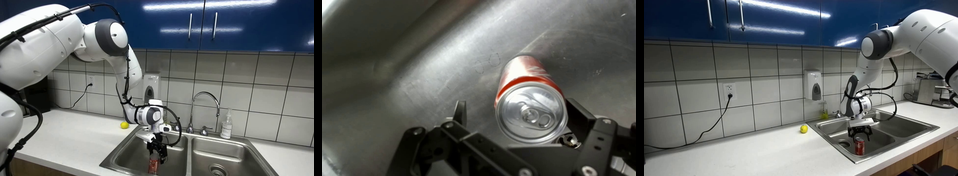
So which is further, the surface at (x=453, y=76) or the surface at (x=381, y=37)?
The surface at (x=453, y=76).
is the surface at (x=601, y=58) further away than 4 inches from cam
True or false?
True.
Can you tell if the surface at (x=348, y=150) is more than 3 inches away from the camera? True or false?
True.
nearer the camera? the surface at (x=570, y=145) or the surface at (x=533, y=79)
The surface at (x=533, y=79).
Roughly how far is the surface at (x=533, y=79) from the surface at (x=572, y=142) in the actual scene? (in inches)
6 inches.
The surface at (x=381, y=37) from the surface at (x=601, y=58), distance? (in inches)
10 inches.
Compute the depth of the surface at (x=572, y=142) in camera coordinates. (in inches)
9 inches.
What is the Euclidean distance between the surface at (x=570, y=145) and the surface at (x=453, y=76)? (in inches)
7 inches.
